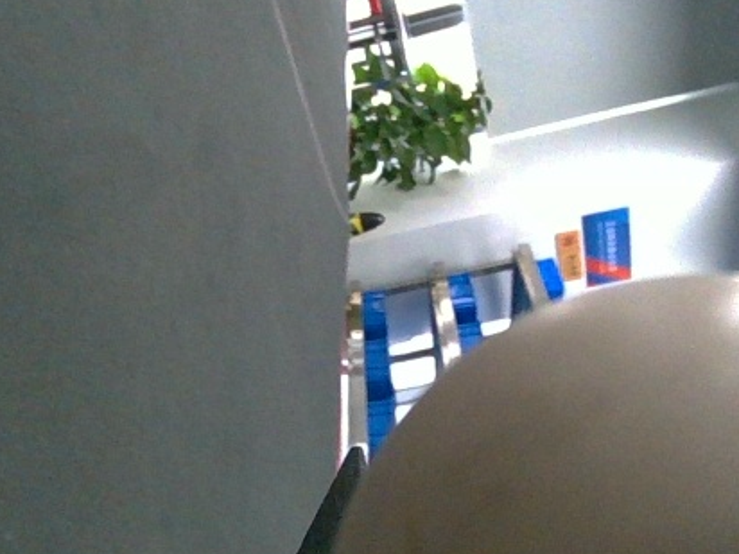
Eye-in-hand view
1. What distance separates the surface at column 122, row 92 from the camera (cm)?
48.5 centimetres
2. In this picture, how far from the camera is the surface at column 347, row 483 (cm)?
10.7 centimetres
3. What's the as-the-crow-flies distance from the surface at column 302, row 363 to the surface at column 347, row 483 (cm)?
72.7 centimetres
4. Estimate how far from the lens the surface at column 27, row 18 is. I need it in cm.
37.8 centimetres
